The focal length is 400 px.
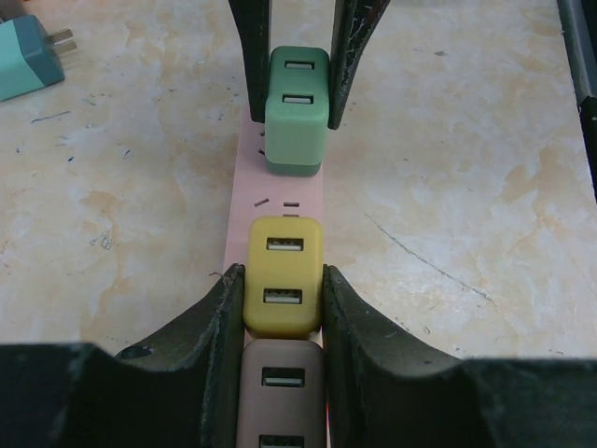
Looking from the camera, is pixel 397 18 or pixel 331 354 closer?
pixel 331 354

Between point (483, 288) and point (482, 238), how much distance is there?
0.028 meters

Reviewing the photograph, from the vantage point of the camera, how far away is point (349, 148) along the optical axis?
0.242 metres

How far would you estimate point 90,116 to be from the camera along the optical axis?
0.821 feet

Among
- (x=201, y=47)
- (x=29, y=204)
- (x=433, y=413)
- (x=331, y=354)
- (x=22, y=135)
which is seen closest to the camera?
(x=433, y=413)

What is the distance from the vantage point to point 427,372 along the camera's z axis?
0.042 metres

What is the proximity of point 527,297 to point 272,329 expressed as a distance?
14.7cm

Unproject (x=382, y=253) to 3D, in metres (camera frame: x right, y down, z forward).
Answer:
(0.044, 0.015, 0.214)

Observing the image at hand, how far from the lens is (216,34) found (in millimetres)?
283

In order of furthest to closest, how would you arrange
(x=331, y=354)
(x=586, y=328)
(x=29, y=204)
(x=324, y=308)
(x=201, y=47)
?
(x=201, y=47), (x=29, y=204), (x=586, y=328), (x=324, y=308), (x=331, y=354)

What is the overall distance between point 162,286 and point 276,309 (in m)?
0.101

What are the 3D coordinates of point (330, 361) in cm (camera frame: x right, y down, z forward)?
(0.8, 3.5, 10.3)

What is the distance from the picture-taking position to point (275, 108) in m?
0.159

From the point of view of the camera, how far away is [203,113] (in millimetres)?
252

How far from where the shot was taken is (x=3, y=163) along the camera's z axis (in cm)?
23.4

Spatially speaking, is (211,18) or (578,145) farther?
(211,18)

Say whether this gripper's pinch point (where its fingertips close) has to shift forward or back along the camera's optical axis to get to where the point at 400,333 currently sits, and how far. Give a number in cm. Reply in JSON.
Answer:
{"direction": "back", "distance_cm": 6.1}

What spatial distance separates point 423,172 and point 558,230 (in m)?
0.077

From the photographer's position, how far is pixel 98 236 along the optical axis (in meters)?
0.215

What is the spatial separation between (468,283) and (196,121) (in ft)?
0.597

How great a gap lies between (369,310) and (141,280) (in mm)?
143

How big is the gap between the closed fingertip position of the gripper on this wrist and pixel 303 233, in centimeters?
2.2

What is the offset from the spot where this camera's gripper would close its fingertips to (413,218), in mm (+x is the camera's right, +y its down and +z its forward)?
(68, -22, 74)

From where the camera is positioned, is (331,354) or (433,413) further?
(331,354)

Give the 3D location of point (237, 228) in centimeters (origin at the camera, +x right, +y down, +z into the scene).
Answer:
(-2.8, 0.2, 18.3)

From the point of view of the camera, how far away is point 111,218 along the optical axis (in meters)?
0.220

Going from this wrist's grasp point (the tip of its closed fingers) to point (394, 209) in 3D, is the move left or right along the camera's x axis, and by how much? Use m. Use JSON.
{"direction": "right", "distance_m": 0.058}
